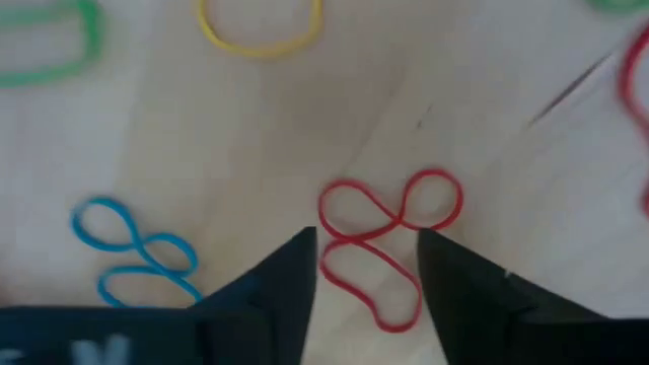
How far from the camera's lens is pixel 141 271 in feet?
0.596

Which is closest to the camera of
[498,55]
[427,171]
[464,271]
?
[464,271]

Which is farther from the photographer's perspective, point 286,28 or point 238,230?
point 238,230

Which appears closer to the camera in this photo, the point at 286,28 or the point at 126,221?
the point at 286,28

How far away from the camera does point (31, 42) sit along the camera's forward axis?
129 mm

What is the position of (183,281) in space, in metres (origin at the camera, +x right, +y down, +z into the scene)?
(-0.081, 0.053, 0.182)

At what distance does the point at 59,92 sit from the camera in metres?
0.138

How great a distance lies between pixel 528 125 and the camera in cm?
12.6

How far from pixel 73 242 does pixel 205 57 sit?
0.132 metres

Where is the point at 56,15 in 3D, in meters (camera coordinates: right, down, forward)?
(-0.103, -0.065, 0.124)

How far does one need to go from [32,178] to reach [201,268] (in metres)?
0.092

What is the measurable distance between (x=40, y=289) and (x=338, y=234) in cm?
18.8

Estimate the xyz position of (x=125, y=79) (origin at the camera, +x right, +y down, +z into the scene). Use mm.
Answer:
(-82, -43, 132)

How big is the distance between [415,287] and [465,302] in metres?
0.101

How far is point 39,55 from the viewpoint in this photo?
0.131m

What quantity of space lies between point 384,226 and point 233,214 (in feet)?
0.237

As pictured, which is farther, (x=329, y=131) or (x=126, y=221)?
(x=126, y=221)

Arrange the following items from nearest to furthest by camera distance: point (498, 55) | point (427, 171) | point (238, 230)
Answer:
1. point (498, 55)
2. point (427, 171)
3. point (238, 230)

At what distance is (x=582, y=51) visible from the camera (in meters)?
0.113

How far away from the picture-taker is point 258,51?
0.403ft

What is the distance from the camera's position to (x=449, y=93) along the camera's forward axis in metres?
0.123

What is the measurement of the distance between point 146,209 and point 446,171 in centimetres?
14.3

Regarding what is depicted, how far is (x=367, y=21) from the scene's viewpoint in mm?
115
